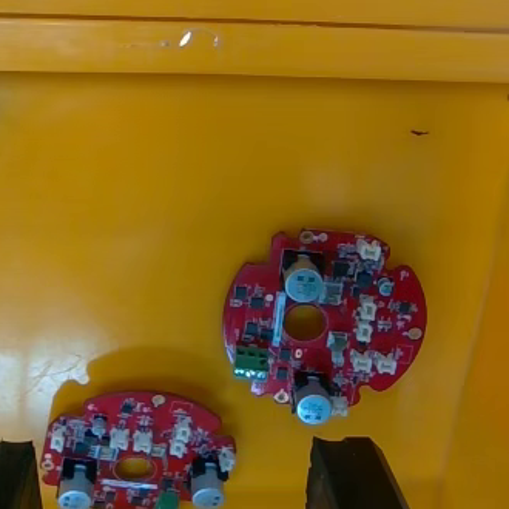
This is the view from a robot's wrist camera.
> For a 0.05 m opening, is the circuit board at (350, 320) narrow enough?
No
